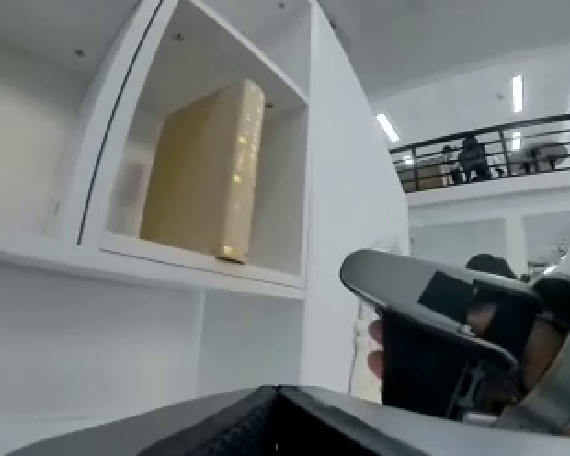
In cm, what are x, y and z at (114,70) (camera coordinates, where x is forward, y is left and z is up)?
(20.6, 14.8, 14.2)

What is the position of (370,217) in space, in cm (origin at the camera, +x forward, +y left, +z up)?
(125.2, -39.2, 4.9)

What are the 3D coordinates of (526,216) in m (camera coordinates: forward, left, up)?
(2.790, -2.924, 0.193)

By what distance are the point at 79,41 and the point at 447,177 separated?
425.1 centimetres

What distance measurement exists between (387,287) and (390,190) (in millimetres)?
1628

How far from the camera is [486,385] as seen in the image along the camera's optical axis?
110mm

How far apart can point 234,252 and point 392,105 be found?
5042 mm

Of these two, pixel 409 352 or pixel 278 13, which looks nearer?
pixel 409 352

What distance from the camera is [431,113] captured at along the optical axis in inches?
171.61

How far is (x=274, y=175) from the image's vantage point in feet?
1.507

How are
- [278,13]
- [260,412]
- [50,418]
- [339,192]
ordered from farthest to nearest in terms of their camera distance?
[339,192] > [278,13] > [50,418] > [260,412]

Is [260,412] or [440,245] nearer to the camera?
[260,412]

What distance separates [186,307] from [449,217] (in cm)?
366.0

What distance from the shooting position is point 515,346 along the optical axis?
0.100 m

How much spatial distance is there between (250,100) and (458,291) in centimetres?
30.6

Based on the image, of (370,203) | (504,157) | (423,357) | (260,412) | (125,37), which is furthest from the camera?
(504,157)

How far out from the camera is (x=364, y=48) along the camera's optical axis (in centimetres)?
408.8

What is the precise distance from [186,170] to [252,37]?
0.502 metres

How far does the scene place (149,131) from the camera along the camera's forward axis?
1.547 feet

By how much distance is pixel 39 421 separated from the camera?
25.7cm

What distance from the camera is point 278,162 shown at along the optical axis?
0.461 m

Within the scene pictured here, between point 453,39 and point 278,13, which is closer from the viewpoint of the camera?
point 278,13

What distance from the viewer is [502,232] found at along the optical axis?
2994mm
